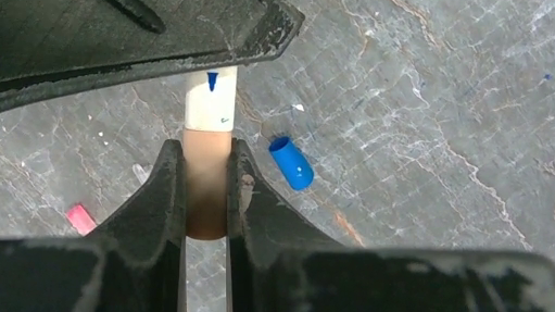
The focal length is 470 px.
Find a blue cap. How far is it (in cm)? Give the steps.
Position in the image: (290, 159)
Endpoints: (276, 138), (306, 186)
Size in the image = sqrt((306 - 276)^2 + (186 - 138)^2) = 57 px
Physical size ≈ 3.4 cm
Depth = focal length * physical size / size in the image = 470 * 3.4 / 57 = 28.0 cm
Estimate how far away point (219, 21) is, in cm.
11.0
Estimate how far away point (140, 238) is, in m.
0.075
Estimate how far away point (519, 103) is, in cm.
24.9
